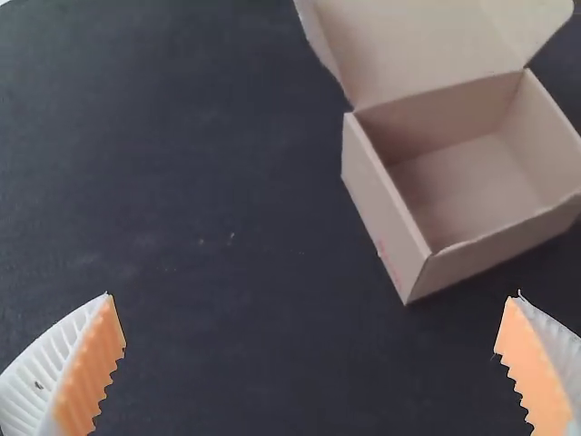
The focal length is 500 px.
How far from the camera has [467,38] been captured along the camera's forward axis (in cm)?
37.1

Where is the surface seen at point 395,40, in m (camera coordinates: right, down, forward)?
(0.063, -0.143, 0.356)

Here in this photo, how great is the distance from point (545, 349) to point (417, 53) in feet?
1.006

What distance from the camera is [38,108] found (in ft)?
1.598

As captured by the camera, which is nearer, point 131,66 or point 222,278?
point 222,278

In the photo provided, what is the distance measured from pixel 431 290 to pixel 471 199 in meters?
0.097

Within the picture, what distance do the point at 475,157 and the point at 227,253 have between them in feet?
0.781

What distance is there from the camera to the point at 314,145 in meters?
0.448

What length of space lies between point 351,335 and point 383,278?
53 mm

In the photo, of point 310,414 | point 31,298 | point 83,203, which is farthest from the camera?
point 83,203

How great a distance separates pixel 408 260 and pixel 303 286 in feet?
0.306

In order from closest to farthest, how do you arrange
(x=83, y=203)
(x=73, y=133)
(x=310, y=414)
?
(x=310, y=414), (x=83, y=203), (x=73, y=133)

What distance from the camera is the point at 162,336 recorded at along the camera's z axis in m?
0.367

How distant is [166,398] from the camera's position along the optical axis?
0.343 meters

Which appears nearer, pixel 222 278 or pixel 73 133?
pixel 222 278

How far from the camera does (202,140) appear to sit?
454mm

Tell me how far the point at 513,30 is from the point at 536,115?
78 millimetres

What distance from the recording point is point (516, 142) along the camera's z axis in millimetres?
429

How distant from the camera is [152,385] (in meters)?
0.348

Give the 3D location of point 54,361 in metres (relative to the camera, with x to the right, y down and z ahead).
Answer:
(-0.059, 0.030, 0.096)

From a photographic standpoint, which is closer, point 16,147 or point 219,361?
point 219,361

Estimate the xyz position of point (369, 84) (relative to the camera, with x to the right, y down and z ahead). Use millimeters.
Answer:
(40, -103, 349)

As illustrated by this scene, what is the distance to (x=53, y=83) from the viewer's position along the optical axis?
506 millimetres
